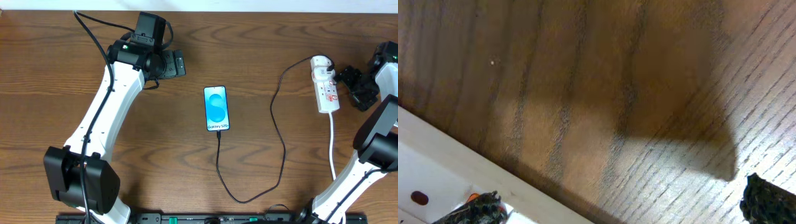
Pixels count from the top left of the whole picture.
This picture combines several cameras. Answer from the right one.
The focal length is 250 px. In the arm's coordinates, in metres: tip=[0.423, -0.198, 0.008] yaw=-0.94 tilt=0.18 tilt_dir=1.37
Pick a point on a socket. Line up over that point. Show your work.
Socket: at (434, 184)
Spot straight below the gripper: (613, 184)
Error right in the picture ≈ -0.069 m
Error up in the picture ≈ 0.008 m
Picture right, in the arm's axes = (cos(yaw), sin(yaw)) = (cos(-0.94), sin(-0.94)) = (0.590, -0.808)
Picture up, in the arm's axes = (-sin(yaw), cos(yaw)) = (0.808, 0.590)
Move = error right * picture right + error up * picture up = -0.069 * (0.590, -0.808) + 0.008 * (0.808, 0.590) = (-0.034, 0.060) m
Goal = tip + move = (0.423, -0.198) + (-0.034, 0.060) = (0.389, -0.138) m
Length of the move = sqrt((-0.034)^2 + 0.060^2) = 0.069 m
Lined up before the move (within 0.02 m)? 0.069 >= 0.02, so no
